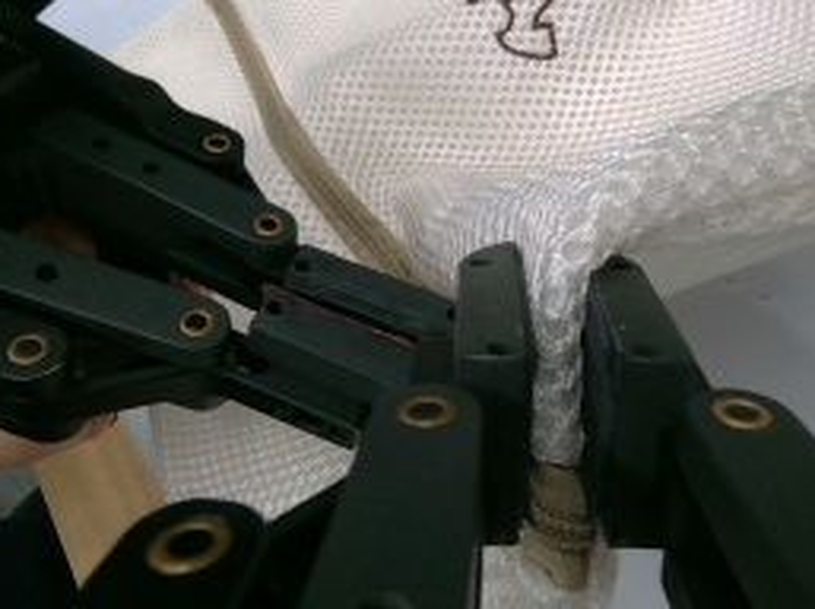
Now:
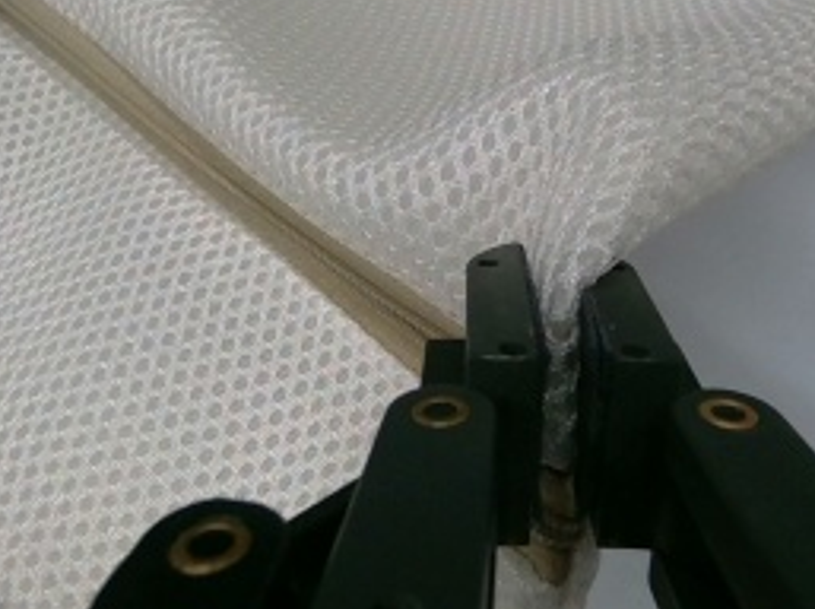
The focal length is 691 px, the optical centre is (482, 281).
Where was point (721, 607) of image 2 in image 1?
on the gripper
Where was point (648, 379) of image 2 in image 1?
on the gripper
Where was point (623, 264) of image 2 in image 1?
on the gripper
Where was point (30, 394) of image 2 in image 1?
hidden
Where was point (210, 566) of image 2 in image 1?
on the gripper
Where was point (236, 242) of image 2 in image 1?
hidden
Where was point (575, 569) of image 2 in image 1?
on the gripper
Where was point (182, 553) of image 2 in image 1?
on the gripper
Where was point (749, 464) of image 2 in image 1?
on the gripper
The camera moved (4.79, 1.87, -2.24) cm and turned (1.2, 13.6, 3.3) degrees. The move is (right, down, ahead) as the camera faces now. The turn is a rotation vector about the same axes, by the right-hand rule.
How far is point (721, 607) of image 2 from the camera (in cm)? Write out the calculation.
Match in image 1: it moves with the camera, so can't triangulate
Depth by eye ≈ 6.2 cm
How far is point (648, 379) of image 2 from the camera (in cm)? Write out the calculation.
Match in image 1: it moves with the camera, so can't triangulate
Depth by eye ≈ 7.5 cm
